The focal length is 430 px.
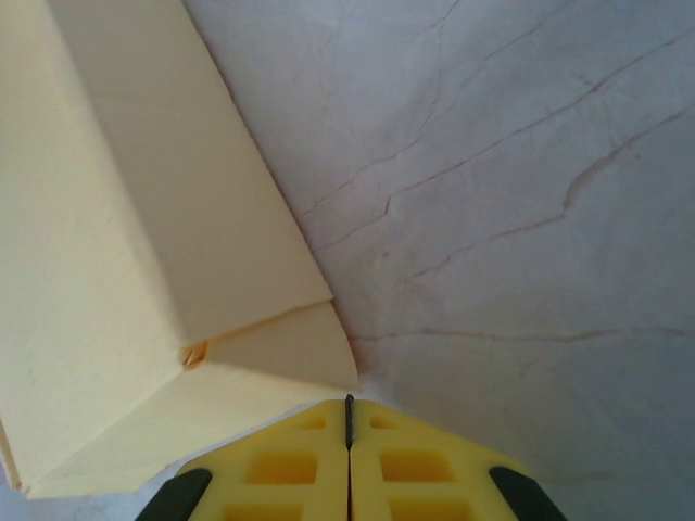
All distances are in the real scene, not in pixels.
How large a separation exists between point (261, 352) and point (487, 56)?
0.222 feet

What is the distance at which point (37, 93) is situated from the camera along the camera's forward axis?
0.093 meters

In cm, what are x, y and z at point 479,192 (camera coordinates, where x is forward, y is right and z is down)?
(7.9, 2.5, -1.3)

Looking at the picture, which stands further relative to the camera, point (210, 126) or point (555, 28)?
point (210, 126)

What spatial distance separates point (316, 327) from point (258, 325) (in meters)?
0.017

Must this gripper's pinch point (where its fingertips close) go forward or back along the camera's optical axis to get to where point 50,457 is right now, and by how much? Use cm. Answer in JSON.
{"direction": "forward", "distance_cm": 3.6}

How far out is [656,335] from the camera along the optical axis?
0.214ft

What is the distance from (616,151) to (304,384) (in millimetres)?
70

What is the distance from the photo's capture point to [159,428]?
0.104 meters

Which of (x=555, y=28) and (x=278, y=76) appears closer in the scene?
(x=555, y=28)

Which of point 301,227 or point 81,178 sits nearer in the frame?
point 81,178

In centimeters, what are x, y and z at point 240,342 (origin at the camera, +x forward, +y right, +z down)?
(7.9, -1.9, 1.5)

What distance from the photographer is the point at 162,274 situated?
0.074 m

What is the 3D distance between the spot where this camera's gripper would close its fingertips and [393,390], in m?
0.013

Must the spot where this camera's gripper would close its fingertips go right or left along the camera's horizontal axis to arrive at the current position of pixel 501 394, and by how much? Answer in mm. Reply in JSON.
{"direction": "right", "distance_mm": 29}

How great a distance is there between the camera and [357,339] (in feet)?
0.334

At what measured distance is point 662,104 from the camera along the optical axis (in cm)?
6.1

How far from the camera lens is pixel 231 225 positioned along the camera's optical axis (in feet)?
0.295

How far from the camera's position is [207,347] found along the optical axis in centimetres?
7.3

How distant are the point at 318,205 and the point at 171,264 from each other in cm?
3.9

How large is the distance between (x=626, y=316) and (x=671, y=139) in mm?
27

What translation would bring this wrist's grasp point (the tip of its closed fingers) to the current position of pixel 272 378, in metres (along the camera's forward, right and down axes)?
(-0.011, -0.015, -0.013)

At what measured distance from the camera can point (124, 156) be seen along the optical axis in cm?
8.1

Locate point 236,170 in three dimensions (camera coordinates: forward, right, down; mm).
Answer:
(100, -25, -21)

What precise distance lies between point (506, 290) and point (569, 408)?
0.023m
